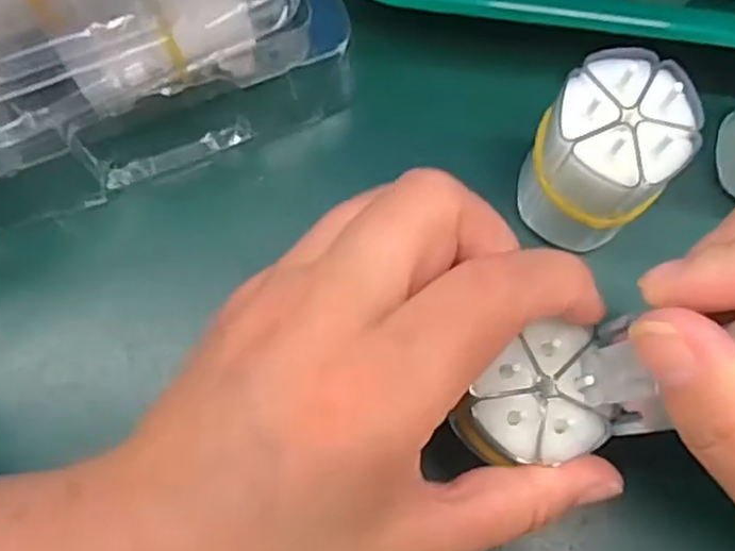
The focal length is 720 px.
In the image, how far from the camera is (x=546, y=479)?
6.89 inches

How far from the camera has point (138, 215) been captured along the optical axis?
0.27 m

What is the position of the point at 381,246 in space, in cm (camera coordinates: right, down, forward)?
(0.4, -0.6, 16.6)

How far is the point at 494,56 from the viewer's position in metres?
0.27

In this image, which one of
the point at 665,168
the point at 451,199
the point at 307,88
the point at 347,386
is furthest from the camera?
the point at 307,88

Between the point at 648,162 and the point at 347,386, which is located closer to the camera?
the point at 347,386

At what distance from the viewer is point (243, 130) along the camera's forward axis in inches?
9.95

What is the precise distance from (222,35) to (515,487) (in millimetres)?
162

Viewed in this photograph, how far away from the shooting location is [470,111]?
280mm

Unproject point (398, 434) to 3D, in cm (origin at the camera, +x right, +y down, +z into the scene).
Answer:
(0.7, 3.4, 14.9)

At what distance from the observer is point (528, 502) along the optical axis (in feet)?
0.57

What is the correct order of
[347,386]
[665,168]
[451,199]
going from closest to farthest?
[347,386] < [451,199] < [665,168]

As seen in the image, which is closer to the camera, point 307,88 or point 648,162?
point 648,162

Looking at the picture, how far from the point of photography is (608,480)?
0.583ft

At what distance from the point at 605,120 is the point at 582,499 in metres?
0.10

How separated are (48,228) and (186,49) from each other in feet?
0.25

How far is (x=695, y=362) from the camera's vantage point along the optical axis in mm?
139

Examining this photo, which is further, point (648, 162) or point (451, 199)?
point (648, 162)

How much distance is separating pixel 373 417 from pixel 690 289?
0.07 meters

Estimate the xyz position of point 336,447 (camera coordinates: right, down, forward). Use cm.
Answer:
(-0.6, 3.5, 14.6)

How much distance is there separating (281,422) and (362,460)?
0.061ft

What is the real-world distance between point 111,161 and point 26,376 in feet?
0.48

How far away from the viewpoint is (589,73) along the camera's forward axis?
0.654 feet
